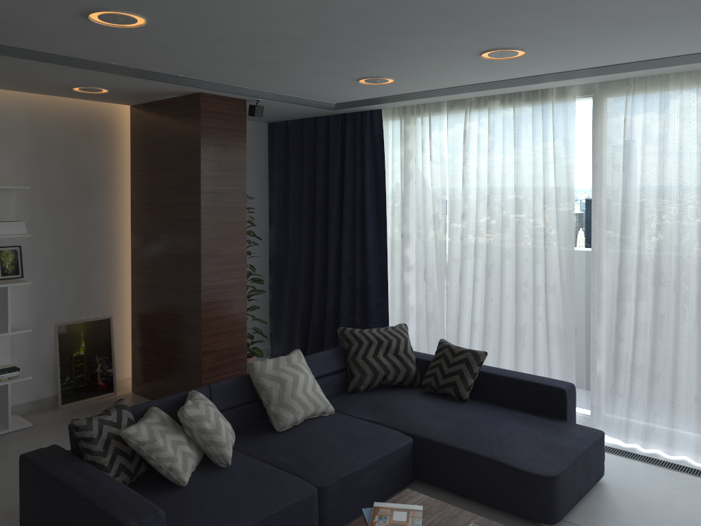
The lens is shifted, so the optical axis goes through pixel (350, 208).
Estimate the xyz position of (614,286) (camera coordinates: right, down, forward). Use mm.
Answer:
(1882, 553, 4313)

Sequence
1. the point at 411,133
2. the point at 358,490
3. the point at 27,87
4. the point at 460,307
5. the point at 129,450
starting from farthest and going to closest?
the point at 411,133 > the point at 460,307 > the point at 27,87 > the point at 358,490 > the point at 129,450

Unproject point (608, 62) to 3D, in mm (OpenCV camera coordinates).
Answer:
(1562, -887, 3665)

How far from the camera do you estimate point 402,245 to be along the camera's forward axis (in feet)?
18.0

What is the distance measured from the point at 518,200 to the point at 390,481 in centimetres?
235

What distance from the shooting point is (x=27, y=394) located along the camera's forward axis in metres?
4.84

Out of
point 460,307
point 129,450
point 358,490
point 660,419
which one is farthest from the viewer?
point 460,307

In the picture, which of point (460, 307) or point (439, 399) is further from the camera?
point (460, 307)

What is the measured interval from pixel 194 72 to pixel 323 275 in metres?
2.75

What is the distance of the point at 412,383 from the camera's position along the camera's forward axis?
452 centimetres

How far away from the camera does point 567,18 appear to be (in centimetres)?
277

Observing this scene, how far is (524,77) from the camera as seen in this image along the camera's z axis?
4097mm

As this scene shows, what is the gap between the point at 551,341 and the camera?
181 inches

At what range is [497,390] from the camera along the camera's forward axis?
422 cm

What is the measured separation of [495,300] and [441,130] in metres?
1.51

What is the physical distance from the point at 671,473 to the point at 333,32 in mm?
3394

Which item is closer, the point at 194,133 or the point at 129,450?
the point at 129,450

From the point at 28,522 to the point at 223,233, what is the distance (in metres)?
2.43

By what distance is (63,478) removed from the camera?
2645 millimetres

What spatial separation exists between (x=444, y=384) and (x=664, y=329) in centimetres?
152

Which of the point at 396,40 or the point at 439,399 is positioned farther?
the point at 439,399

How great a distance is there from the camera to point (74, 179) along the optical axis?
511 centimetres

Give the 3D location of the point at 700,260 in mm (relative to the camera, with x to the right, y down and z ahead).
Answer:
(2249, 331, 3884)
